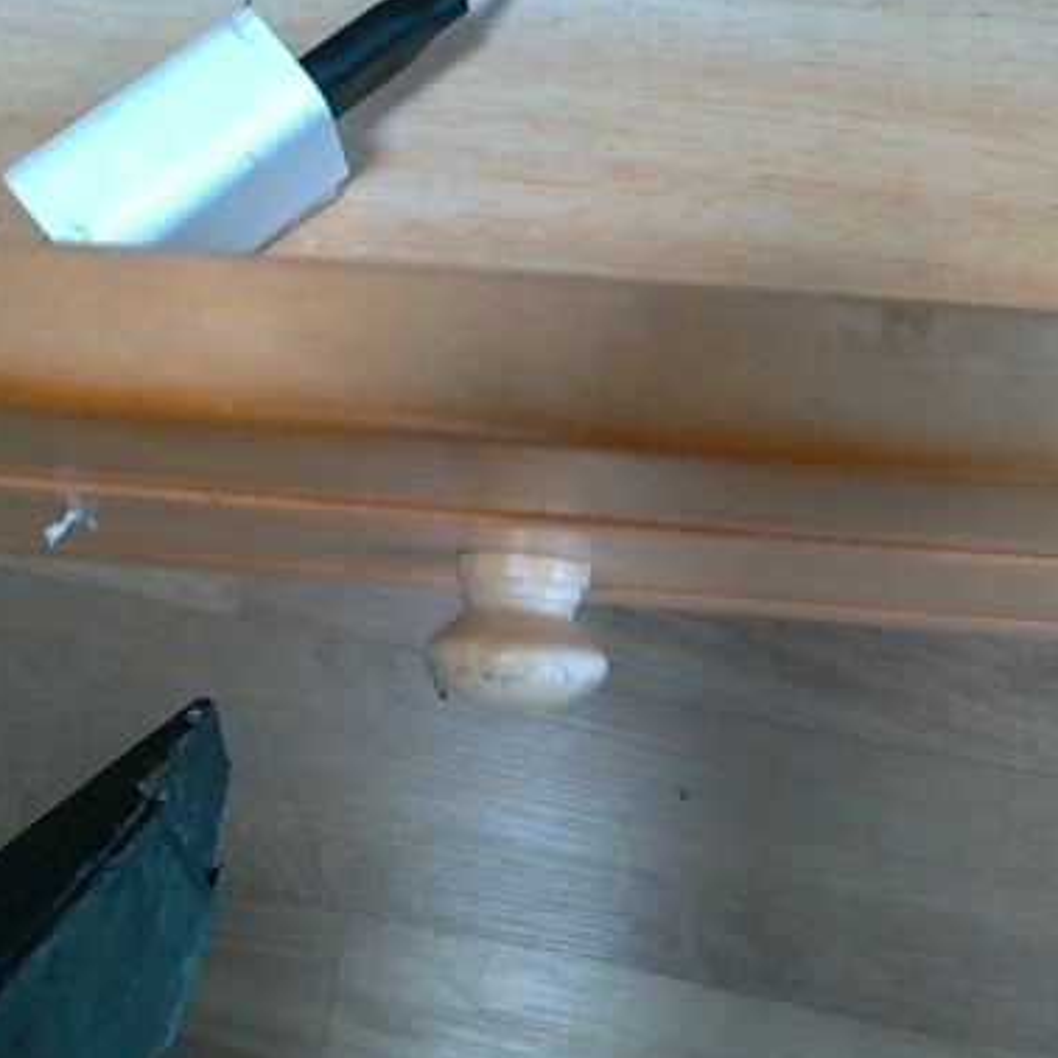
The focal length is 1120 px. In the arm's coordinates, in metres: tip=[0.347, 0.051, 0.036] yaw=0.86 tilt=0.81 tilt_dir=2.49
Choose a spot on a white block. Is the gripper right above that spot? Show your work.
White block: pixel (194, 146)
Going straight down, the gripper lands at: (631, 784)
Offset right in the picture ~ -0.068 m
Offset up in the picture ~ 0.087 m
Picture right, in the arm's axes = (cos(yaw), sin(yaw)) = (cos(0.86), sin(0.86)) = (0.652, 0.758)
Picture up, in the arm's axes = (-sin(yaw), cos(yaw)) = (-0.758, 0.652)
Move = offset right * picture right + offset up * picture up = -0.068 * (0.652, 0.758) + 0.087 * (-0.758, 0.652) = (-0.110, 0.005) m
Target = tip + move = (0.347, 0.051) + (-0.110, 0.005) = (0.237, 0.056) m
Length of the move = sqrt((-0.110)**2 + 0.005**2) = 0.110 m
Lined up (within 0.02 m)? 0.110 >= 0.02, so no
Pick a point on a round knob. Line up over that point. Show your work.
Round knob: pixel (519, 633)
Going straight down, the gripper lands at: (631, 784)
Offset right in the picture ~ -0.017 m
Offset up in the picture ~ 0.015 m
Picture right, in the arm's axes = (cos(yaw), sin(yaw)) = (cos(0.86), sin(0.86)) = (0.652, 0.758)
Picture up, in the arm's axes = (-sin(yaw), cos(yaw)) = (-0.758, 0.652)
Move = offset right * picture right + offset up * picture up = -0.017 * (0.652, 0.758) + 0.015 * (-0.758, 0.652) = (-0.022, -0.003) m
Target = tip + move = (0.347, 0.051) + (-0.022, -0.003) = (0.325, 0.048) m
Length of the move = sqrt((-0.022)**2 + (-0.003)**2) = 0.022 m
Lined up before the move (within 0.02 m)? 0.022 >= 0.02, so no
